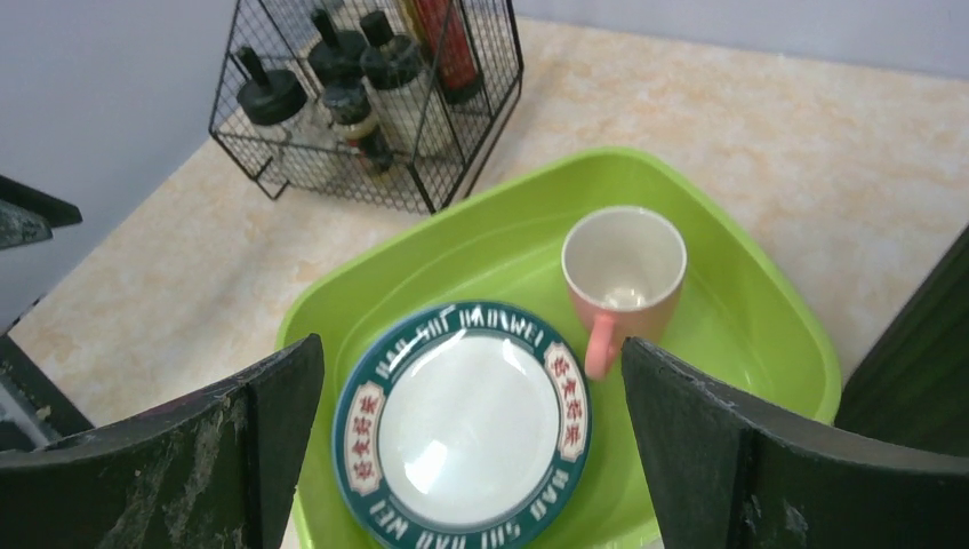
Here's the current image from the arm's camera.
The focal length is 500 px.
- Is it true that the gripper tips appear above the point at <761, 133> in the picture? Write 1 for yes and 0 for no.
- 0.
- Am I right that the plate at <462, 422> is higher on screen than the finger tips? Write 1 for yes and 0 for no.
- 0.
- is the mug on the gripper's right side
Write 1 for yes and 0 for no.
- 1
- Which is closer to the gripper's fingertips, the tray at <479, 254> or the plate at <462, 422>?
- My pick is the plate.
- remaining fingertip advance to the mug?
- Still 17.5 cm.
